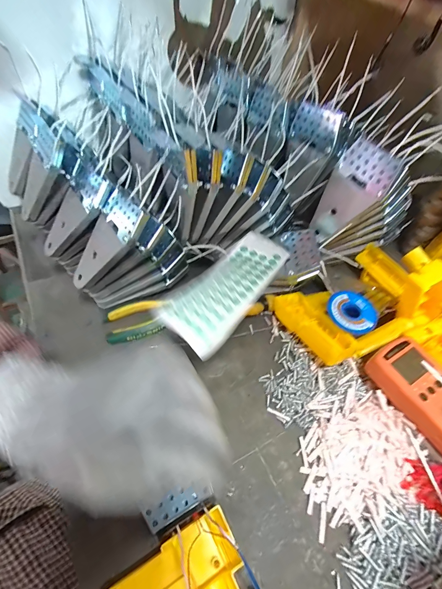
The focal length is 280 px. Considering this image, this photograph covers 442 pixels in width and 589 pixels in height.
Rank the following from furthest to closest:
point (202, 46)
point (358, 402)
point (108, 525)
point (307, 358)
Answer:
point (202, 46), point (307, 358), point (358, 402), point (108, 525)

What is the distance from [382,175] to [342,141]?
0.07m

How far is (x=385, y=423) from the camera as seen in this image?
319mm

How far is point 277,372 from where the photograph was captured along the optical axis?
1.216 ft

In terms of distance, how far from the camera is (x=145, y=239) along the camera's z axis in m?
0.34

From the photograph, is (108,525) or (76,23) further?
(76,23)

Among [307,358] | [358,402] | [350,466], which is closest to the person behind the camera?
[350,466]

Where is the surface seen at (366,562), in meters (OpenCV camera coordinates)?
(0.138, 0.254, 0.268)

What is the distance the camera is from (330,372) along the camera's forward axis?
0.37 meters

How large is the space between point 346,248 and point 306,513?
363 millimetres

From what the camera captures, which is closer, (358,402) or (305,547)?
(305,547)

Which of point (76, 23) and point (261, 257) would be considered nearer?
point (261, 257)

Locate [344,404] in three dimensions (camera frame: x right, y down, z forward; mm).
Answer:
(148, 132, 339)

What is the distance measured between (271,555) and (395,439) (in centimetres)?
17.5

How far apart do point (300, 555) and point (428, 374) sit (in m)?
0.23

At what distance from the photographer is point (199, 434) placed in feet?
0.57

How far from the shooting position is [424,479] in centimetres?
29.7

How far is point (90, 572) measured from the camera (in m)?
0.25

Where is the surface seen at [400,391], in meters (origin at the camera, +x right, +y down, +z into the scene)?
(0.197, 0.107, 0.311)

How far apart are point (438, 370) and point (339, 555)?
0.22 metres

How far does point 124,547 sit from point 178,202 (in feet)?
1.17

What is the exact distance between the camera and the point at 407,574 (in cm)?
26.0

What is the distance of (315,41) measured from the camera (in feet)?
1.55
